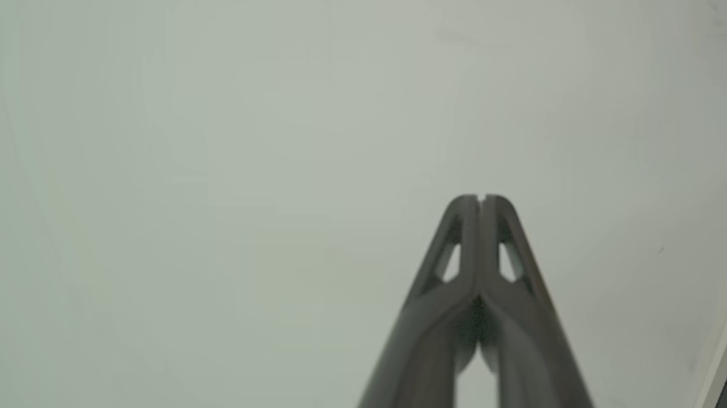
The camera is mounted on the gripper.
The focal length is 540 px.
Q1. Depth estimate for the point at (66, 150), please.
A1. 66.0 centimetres.

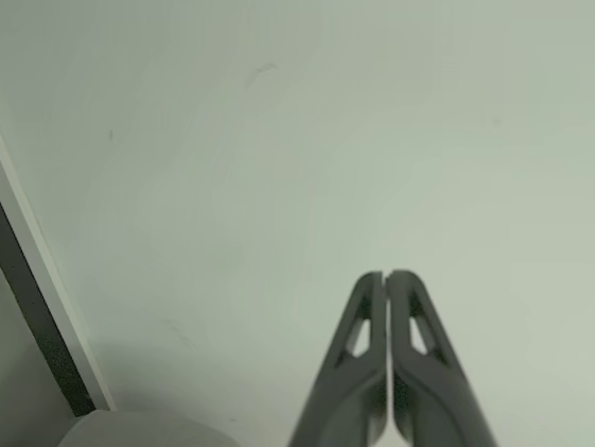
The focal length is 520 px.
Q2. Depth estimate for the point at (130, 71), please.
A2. 56.0 centimetres.

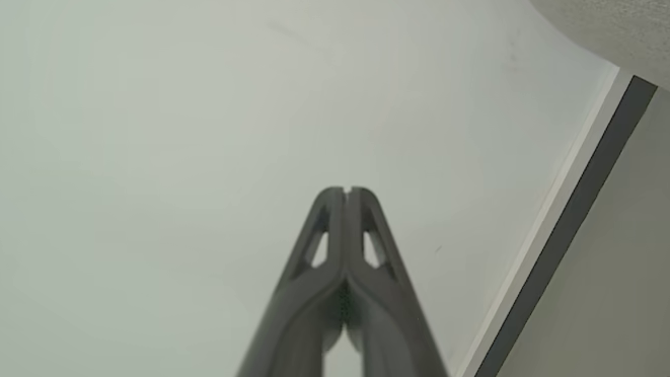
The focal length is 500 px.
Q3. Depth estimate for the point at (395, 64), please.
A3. 56.7 centimetres.

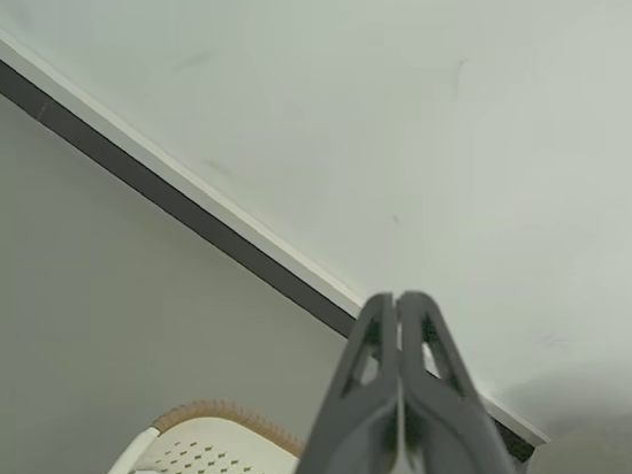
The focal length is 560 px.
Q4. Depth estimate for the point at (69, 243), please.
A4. 63.2 centimetres.

